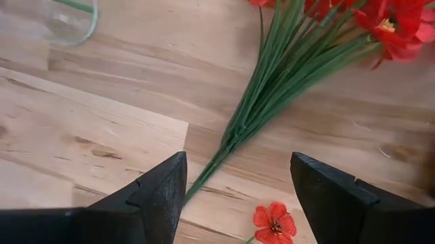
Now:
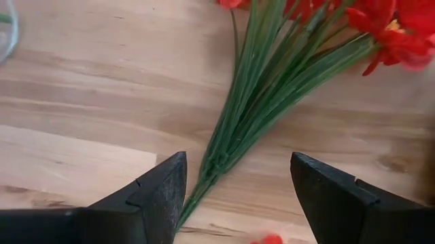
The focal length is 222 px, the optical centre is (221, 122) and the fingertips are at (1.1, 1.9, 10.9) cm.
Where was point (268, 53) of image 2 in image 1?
[286, 45]
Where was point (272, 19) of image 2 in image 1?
[292, 16]
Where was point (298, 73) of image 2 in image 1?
[310, 62]
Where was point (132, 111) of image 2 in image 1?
[172, 86]
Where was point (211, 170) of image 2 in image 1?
[231, 139]
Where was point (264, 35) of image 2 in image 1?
[284, 30]
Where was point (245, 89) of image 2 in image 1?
[265, 73]
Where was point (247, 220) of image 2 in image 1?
[257, 187]
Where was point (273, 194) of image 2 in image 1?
[281, 168]
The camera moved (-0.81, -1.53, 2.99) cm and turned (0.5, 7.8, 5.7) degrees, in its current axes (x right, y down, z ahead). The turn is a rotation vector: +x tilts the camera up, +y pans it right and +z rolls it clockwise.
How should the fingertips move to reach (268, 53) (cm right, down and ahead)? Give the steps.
In image 1: (286, 45)
Lens distortion: small
With the camera's turn undone = (286, 45) rotated by (-0.5, -7.8, -5.7) degrees = (247, 45)
Parallax in x = 247 - 268 = -21 px
Pixels from centre = 247 - 221 = 26 px
Depth = (focal length * move right - pixels from centre * move ahead) / parallax = (222 * (-0.81) - 26 * 2.99) / (-21) = (-179.82 - 77.74) / (-21) = -257.56 / (-21) = 12.3 cm
Right of the camera = (x - centre x) * depth / focal length = (268 - 221) * 12.3 / 222 = 2.6 cm
Down from the camera = (y - centre y) * depth / focal length = (53 - 122) * 12.3 / 222 = -3.8 cm
From the fingertips = (right, down, depth) - fingertips = (2.6, -3.8, 12.3) - (1.1, 1.9, 10.9) = (1.5, -5.7, 1.4) cm
Between the fingers? no
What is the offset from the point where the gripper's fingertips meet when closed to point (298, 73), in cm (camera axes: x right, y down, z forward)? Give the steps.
In image 1: (310, 62)
Lens distortion: small
With the camera's turn undone = (310, 62) rotated by (-0.5, -7.8, -5.7) degrees = (271, 60)
Parallax in x = 271 - 298 = -27 px
Pixels from centre = 271 - 221 = 50 px
Depth = (focal length * move right - pixels from centre * move ahead) / parallax = (222 * (-0.81) - 50 * 2.99) / (-27) = (-179.82 - 149.5) / (-27) = -329.32 / (-27) = 12.2 cm
Right of the camera = (x - centre x) * depth / focal length = (298 - 221) * 12.2 / 222 = 4.2 cm
Down from the camera = (y - centre y) * depth / focal length = (73 - 122) * 12.2 / 222 = -2.7 cm
From the fingertips = (right, down, depth) - fingertips = (4.2, -2.7, 12.2) - (1.1, 1.9, 10.9) = (3.1, -4.6, 1.3) cm
Between the fingers? no
